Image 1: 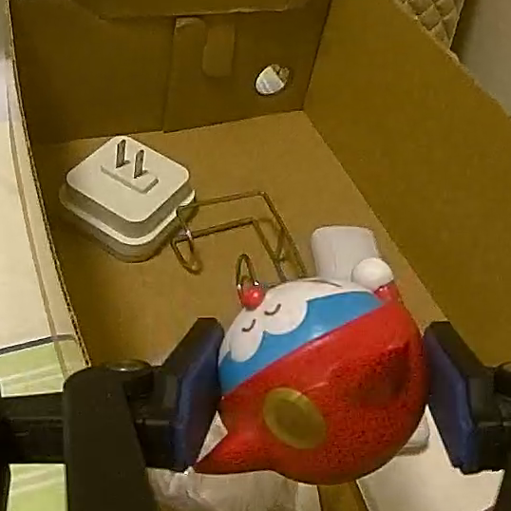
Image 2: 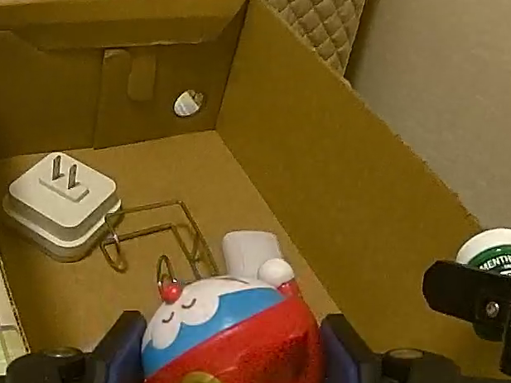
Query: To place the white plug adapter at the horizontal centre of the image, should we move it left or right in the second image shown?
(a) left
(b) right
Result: b
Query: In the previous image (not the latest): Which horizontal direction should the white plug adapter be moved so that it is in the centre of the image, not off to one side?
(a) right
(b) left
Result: a
